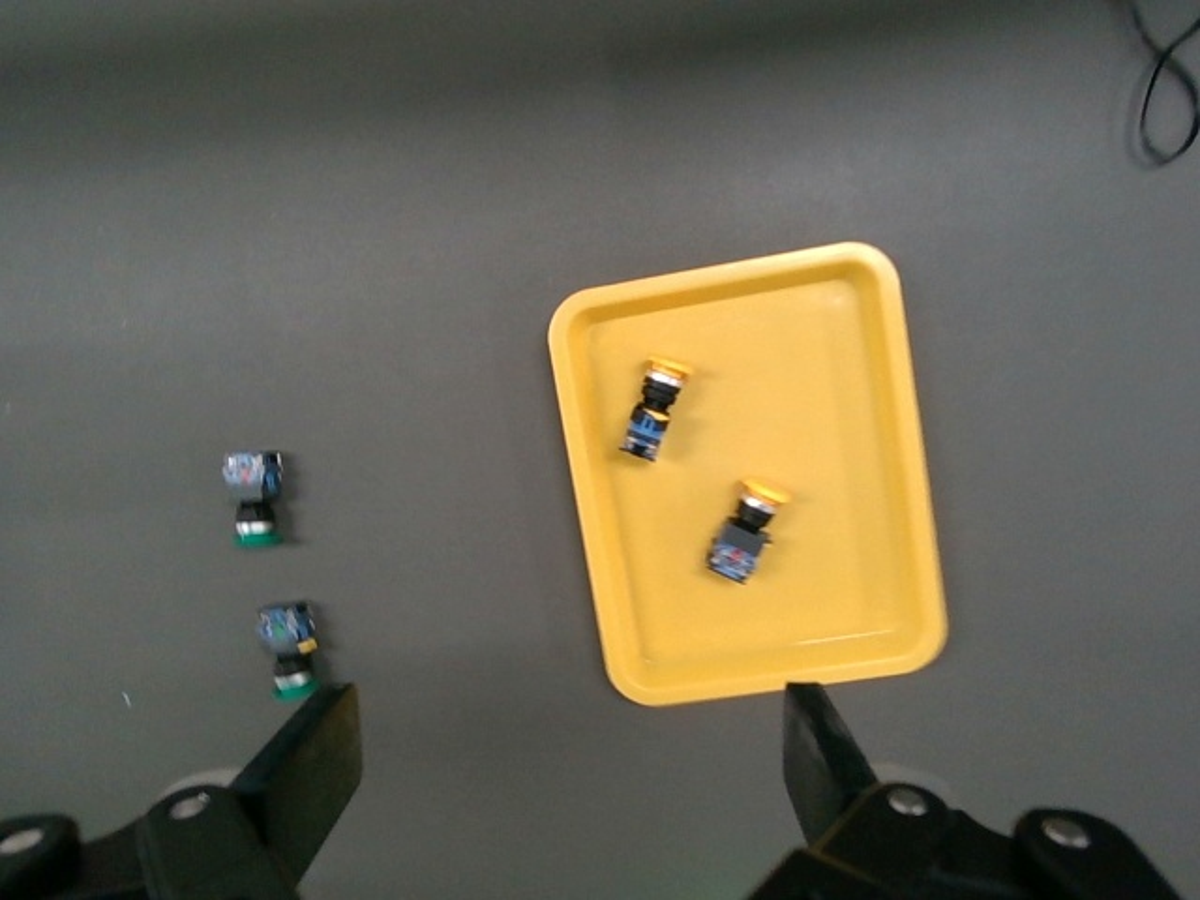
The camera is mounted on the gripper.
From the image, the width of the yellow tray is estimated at 10.5 inches.
